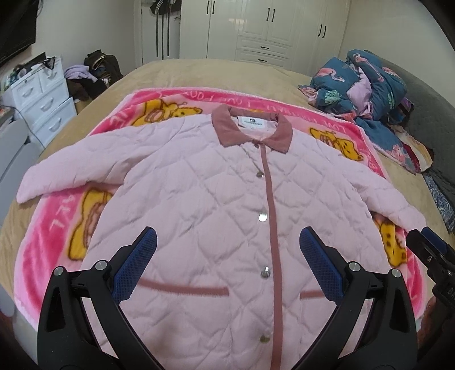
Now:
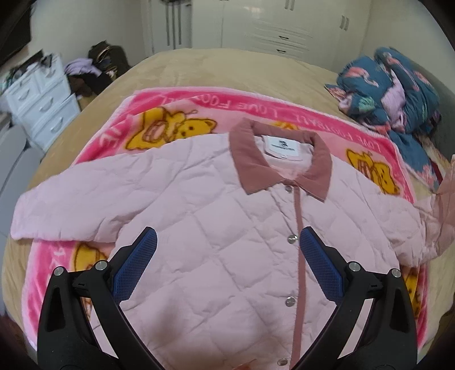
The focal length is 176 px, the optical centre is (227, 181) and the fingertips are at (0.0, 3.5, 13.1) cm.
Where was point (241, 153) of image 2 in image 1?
[220, 123]
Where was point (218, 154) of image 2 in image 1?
[203, 124]
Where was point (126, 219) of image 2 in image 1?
[135, 161]
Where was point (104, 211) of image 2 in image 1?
[117, 157]
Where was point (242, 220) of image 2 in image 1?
[221, 162]
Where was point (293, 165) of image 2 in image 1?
[261, 133]
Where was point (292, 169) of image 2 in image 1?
[260, 136]
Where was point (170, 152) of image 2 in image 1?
[168, 124]
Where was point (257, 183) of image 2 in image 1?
[232, 140]
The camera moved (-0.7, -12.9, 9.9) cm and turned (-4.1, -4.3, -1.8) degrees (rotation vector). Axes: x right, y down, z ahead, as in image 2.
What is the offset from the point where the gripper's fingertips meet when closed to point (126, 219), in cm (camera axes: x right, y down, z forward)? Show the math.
Same point in image 1: (135, 161)
Lens distortion: too large to triangulate
Depth ≈ 23.9 cm
Right of the camera ≈ -15.8 cm
Down from the camera ≈ 6.0 cm
From the fingertips = (right, down, depth) - fingertips = (-15.8, 6.0, 23.9) - (0.0, 3.5, 13.1) = (-15.8, 2.5, 10.8) cm
Is that point where the fingertips would close? no
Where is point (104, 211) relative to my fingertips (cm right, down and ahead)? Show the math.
Same point in image 1: (117, 157)
Lens distortion: too large to triangulate
Depth ≈ 23.2 cm
Right of the camera ≈ -20.0 cm
Down from the camera ≈ 4.9 cm
From the fingertips = (right, down, depth) - fingertips = (-20.0, 4.9, 23.2) - (0.0, 3.5, 13.1) = (-20.0, 1.4, 10.1) cm
Is that point where the fingertips would close? no
